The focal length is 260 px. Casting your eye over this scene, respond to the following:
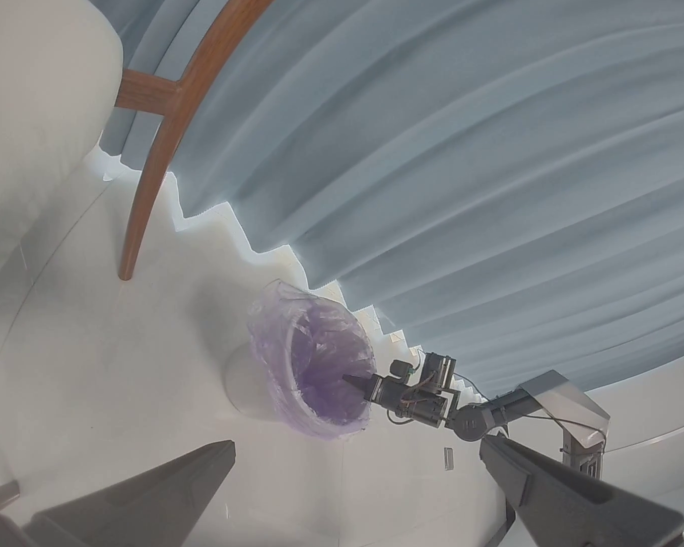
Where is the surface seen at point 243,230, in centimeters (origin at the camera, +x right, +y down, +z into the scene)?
(-27.3, -12.3, 70.6)

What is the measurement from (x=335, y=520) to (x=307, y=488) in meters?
0.139

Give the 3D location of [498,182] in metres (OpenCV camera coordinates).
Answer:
(0.315, -0.196, 0.479)

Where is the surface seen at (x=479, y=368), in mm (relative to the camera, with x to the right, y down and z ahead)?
(787, 524, 1303)

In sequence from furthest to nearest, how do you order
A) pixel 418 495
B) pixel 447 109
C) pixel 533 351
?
pixel 533 351
pixel 418 495
pixel 447 109

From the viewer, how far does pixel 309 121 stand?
0.526m

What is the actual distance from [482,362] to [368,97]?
52.23 inches

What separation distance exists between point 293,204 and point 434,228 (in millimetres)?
370

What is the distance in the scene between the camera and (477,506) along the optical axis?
43.47 inches

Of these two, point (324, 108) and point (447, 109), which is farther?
point (324, 108)

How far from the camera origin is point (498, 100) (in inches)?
16.42

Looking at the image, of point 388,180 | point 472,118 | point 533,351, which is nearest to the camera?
point 472,118

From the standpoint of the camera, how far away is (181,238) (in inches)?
22.68

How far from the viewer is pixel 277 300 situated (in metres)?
0.411

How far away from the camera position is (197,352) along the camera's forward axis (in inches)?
19.52

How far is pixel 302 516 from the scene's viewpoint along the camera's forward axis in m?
0.449

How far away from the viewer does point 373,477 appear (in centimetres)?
66.6

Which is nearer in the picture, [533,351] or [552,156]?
[552,156]

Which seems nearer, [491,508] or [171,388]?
[171,388]

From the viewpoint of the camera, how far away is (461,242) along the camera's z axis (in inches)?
25.69

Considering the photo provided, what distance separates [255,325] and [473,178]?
0.509 metres

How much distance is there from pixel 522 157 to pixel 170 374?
0.820 meters

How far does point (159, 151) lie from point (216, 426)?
49.1 cm
